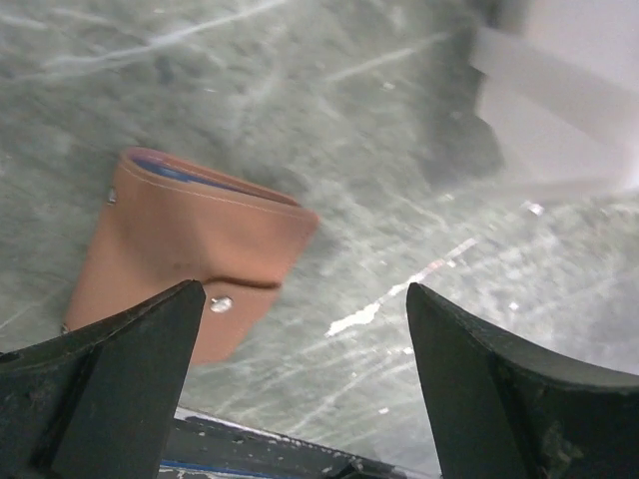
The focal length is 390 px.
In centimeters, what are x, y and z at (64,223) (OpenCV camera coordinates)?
(-9.4, -0.7, 14.3)

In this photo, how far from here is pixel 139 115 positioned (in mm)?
126

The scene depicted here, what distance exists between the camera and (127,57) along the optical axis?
4.50 inches

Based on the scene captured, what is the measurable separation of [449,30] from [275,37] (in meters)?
0.07

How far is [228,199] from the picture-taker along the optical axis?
0.14m

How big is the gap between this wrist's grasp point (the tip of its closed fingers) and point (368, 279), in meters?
0.08

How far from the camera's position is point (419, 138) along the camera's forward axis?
17.1 cm

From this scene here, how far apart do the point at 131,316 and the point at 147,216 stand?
4.1 cm

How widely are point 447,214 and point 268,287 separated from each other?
10.5cm

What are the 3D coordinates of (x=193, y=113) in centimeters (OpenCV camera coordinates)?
(-4.2, -4.4, 13.2)

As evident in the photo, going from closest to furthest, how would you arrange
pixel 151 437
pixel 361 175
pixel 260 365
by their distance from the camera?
pixel 151 437 → pixel 361 175 → pixel 260 365

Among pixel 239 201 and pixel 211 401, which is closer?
pixel 239 201

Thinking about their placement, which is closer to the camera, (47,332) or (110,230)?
(110,230)

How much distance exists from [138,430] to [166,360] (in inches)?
0.82

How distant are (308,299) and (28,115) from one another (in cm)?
15.0

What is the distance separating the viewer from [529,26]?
125 millimetres

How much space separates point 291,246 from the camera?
0.547 ft

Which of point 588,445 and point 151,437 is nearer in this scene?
point 588,445

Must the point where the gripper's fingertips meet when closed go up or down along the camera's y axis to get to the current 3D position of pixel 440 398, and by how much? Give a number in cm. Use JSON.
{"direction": "down", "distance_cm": 2.5}

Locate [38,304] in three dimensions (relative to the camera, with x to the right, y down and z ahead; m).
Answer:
(-0.118, 0.026, 0.163)

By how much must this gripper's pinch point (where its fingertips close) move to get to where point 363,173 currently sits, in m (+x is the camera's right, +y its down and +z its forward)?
(0.019, -0.049, 0.024)

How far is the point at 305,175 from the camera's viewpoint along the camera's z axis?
0.538 feet

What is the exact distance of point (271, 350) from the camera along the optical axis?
24.4 cm

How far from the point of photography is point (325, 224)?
18.7 centimetres

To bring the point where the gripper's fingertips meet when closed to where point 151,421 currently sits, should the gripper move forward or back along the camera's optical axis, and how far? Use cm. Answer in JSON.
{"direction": "back", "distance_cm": 4.3}

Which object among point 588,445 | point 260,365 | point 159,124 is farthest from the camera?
point 260,365

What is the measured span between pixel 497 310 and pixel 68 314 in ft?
0.96
